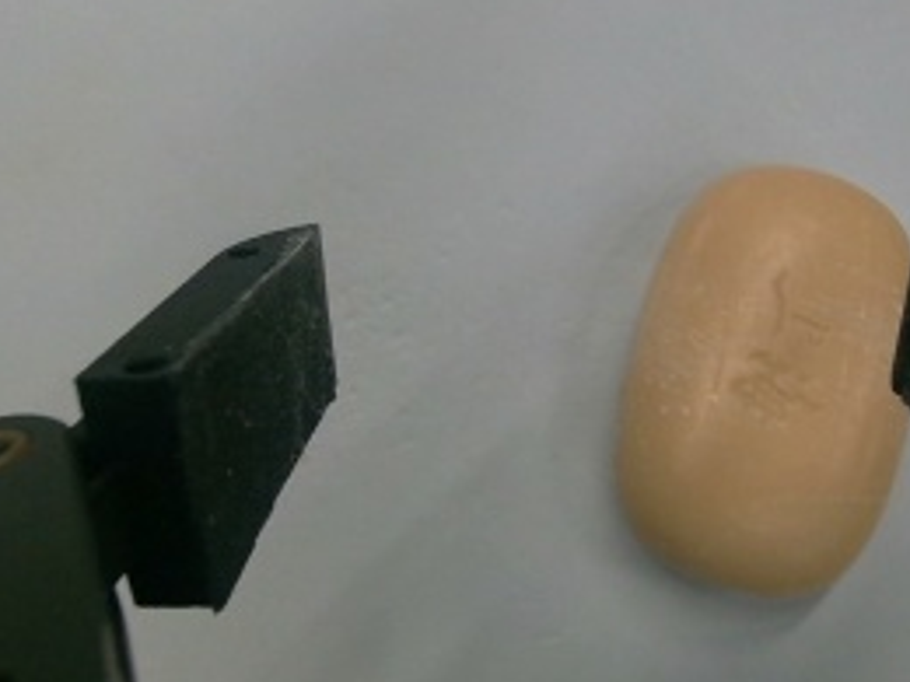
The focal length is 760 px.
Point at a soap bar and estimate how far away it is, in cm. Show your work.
Pixel: (768, 379)
Edge pixels: (720, 586), (824, 172)
Apparent size = sqrt((824 - 720)^2 + (586 - 172)^2) = 427 px
True size: about 9.1 cm
Depth = focal length * true size / apparent size = 760 * 9.1 / 427 = 16.2 cm
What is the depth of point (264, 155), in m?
0.197
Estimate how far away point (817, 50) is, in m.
0.204
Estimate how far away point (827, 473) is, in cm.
14.8
